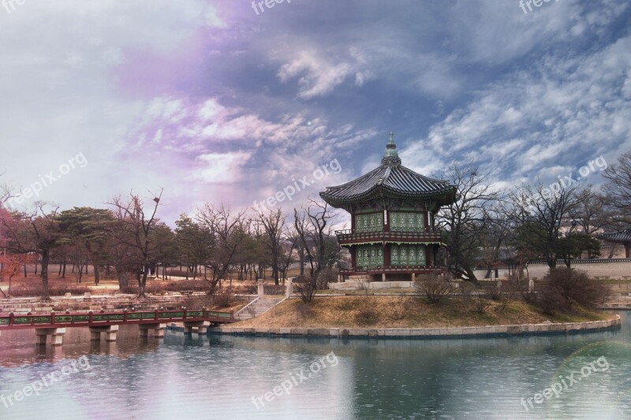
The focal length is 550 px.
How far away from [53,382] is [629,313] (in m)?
56.5

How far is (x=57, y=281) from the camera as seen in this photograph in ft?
248

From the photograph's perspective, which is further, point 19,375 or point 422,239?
point 422,239

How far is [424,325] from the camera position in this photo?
4112cm

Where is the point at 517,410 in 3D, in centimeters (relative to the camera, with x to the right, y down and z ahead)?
(745, 740, 2048)

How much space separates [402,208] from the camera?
180 ft

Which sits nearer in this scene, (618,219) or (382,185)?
(382,185)

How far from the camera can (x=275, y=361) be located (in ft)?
105

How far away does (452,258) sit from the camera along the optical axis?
60500 mm

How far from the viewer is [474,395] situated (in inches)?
897

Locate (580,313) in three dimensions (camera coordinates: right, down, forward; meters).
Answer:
(22.42, 8.73, 46.81)

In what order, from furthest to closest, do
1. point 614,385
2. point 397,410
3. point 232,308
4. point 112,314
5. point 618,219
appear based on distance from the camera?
point 618,219, point 232,308, point 112,314, point 614,385, point 397,410

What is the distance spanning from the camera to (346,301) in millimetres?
45344

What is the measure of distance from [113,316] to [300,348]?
14229mm

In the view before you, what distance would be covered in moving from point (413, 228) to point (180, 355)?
1091 inches

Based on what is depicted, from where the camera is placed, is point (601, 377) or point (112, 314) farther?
point (112, 314)

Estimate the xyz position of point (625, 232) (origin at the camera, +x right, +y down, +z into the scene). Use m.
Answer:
(40.11, 2.85, 71.62)

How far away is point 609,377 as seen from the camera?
26.4 meters

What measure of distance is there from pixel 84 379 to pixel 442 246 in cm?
3790

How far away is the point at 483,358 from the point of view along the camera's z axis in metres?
31.5

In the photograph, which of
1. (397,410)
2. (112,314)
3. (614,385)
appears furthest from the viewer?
(112,314)

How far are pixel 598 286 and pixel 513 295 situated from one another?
8609mm

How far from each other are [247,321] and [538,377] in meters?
25.9
